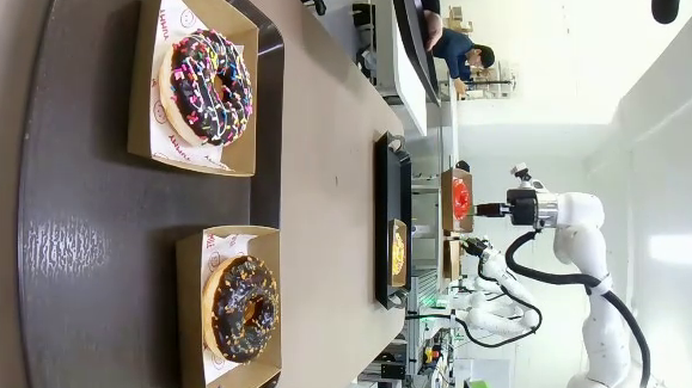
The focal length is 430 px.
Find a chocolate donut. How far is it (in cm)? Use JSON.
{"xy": [242, 290], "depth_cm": 34.8}
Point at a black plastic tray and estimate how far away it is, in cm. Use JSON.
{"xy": [387, 199], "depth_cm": 98.1}
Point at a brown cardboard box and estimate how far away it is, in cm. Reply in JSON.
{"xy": [212, 10], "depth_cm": 30.8}
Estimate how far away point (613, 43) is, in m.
3.864
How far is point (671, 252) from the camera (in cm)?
271.2
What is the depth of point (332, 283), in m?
0.664
